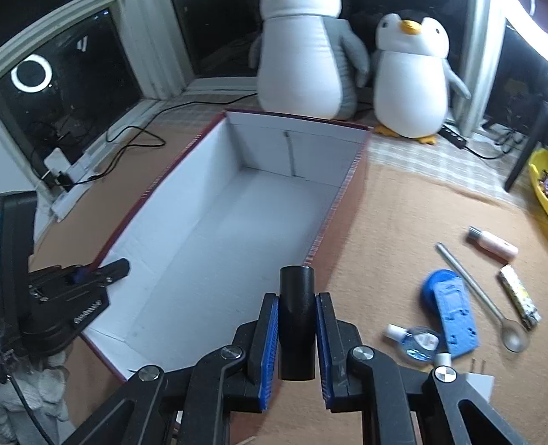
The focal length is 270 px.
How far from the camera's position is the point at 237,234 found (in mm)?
326

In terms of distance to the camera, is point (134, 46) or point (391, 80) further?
point (134, 46)

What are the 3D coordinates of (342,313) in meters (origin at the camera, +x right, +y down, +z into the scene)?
(0.067, 0.090, 0.248)

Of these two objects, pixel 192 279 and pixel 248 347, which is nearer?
pixel 248 347

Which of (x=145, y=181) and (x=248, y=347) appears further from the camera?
(x=145, y=181)

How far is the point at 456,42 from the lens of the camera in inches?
11.83

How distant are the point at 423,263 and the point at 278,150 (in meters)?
0.225

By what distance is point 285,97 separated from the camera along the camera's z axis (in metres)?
0.401

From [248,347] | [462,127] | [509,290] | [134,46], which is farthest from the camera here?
[134,46]

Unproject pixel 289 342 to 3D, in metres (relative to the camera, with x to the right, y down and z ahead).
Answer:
(0.006, 0.050, 0.105)

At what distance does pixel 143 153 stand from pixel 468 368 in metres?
0.625

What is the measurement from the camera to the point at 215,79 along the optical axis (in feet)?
2.031

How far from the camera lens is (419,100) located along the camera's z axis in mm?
321

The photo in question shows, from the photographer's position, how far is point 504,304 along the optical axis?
0.677ft

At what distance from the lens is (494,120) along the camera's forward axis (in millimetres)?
341

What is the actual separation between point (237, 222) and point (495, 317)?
0.327 metres

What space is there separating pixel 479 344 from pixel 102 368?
0.427m

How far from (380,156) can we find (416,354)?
28.3cm

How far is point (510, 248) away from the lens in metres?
0.223

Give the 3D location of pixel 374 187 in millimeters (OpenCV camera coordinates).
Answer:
(132, -48, 338)

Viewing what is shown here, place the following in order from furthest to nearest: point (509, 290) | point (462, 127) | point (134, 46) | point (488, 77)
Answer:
point (134, 46)
point (462, 127)
point (488, 77)
point (509, 290)

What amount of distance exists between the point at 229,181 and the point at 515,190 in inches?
17.53

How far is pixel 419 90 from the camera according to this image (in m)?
0.310
